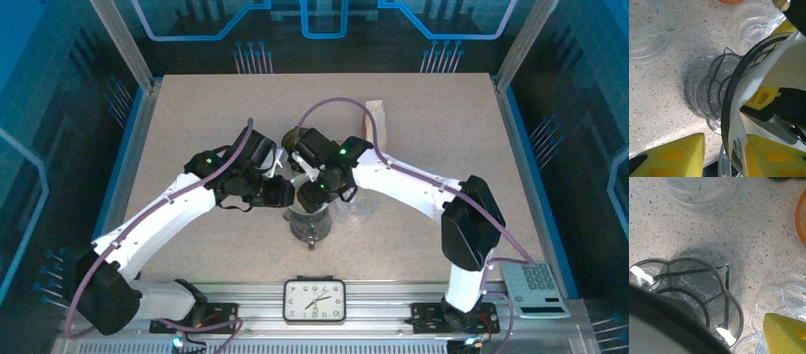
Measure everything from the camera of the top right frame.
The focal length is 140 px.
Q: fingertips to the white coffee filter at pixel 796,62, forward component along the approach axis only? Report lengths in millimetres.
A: about 7 mm
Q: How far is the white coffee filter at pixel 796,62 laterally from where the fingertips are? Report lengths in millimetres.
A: 38 mm to the right
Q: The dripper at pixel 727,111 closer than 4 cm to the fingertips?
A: yes
